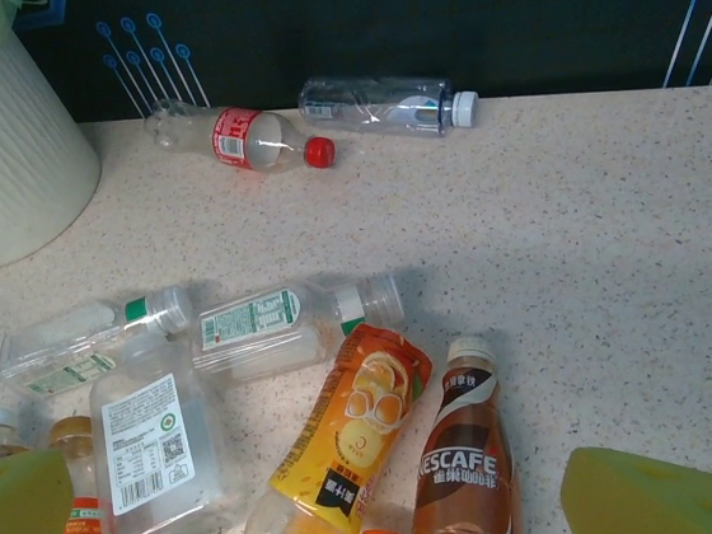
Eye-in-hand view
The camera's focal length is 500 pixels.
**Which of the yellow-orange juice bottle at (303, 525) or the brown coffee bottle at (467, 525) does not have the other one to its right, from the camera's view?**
the brown coffee bottle

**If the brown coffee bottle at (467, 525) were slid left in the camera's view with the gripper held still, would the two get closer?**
yes

